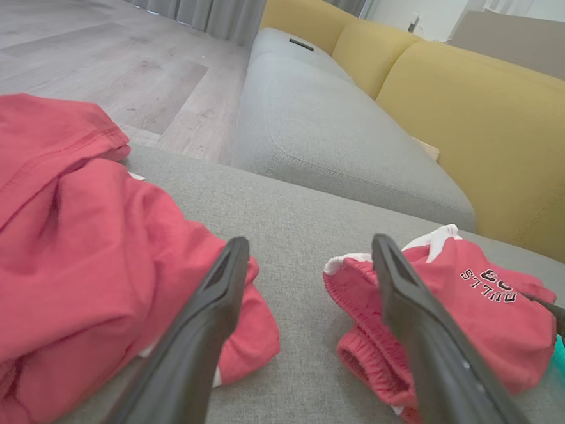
**Question:** Need to know the nearer one: the spot at (87, 162) or the spot at (70, 301).
**Answer:** spot at (70, 301)

**Question:** Need to know the nearer one: the spot at (6, 410) or the spot at (94, 385).
**Answer:** spot at (6, 410)

**Question:** Need to know the nearer one: the spot at (155, 71) or the spot at (31, 416).
**Answer:** spot at (31, 416)

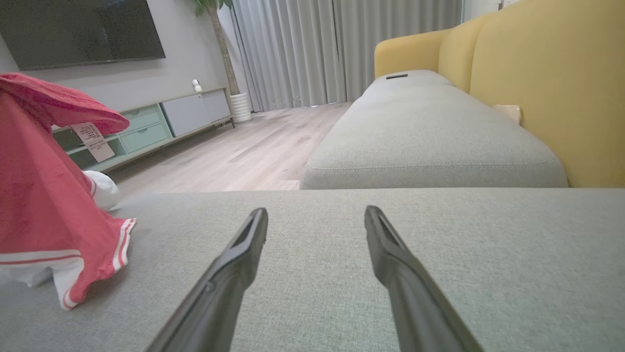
**Question:** Need to know the nearer one: the spot at (311, 103) or the spot at (182, 85).
**Answer:** spot at (182, 85)

**Question:** Need to know the nearer one: the spot at (125, 63) or the spot at (518, 276).
**Answer:** spot at (518, 276)

**Question:** Need to know the nearer one: the spot at (350, 47) or the spot at (515, 101).
**Answer:** spot at (515, 101)

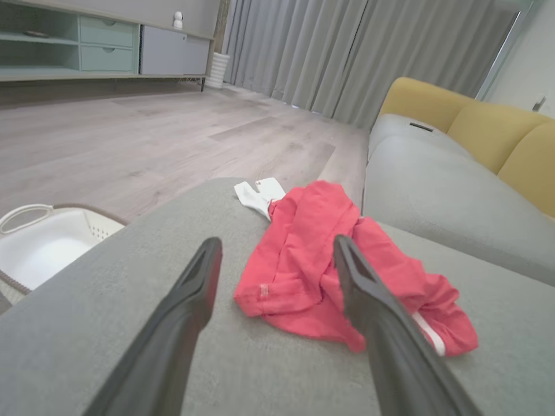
**Question:** Need to know the nearer one: the spot at (82, 141) or the spot at (524, 308).
**Answer:** spot at (524, 308)

**Question:** Need to know the nearer one: the spot at (123, 148) or the spot at (326, 397).
**Answer:** spot at (326, 397)

**Question:** Need to know the nearer one: the spot at (158, 332) or the spot at (358, 122).
**Answer:** spot at (158, 332)

